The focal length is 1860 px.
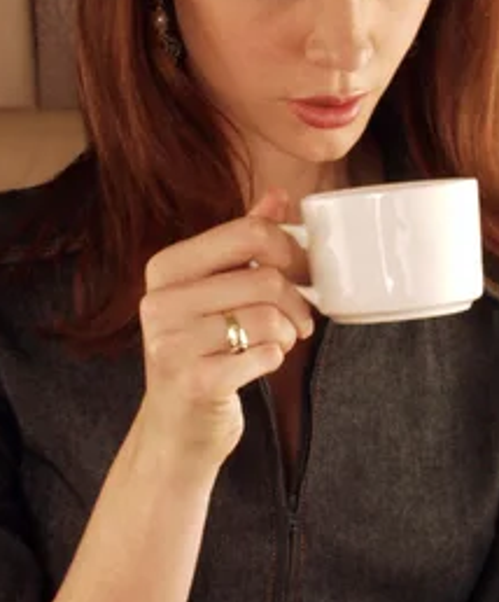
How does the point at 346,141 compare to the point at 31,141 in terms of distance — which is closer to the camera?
the point at 346,141

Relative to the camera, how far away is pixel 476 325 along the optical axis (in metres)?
1.47

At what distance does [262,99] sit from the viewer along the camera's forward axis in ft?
4.36

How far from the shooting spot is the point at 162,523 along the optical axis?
117cm

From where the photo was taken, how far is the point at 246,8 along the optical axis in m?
1.30

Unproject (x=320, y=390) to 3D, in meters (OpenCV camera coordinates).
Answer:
(0.05, 0.07, 1.39)

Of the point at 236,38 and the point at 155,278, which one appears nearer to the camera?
the point at 155,278

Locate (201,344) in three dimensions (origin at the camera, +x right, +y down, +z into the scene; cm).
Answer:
(-3, 2, 106)

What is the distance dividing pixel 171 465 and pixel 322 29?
333 millimetres

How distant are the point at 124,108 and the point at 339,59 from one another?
21cm

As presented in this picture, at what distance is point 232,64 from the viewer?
52.7 inches

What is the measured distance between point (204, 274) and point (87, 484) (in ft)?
1.24

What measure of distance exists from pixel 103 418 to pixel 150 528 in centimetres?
23

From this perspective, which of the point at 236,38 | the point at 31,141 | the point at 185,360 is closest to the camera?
the point at 185,360

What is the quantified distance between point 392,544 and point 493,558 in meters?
0.11

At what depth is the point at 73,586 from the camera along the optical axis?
3.98 ft

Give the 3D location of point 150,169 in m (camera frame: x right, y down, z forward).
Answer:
(-0.08, -0.10, 1.43)

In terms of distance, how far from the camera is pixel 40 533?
1.40 meters

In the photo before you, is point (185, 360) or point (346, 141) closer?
point (185, 360)

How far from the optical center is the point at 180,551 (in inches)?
46.5

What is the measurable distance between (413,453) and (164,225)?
0.85 ft

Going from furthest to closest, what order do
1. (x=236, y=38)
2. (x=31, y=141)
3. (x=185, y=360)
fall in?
(x=31, y=141) → (x=236, y=38) → (x=185, y=360)

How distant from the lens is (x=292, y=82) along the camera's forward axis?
4.29 ft
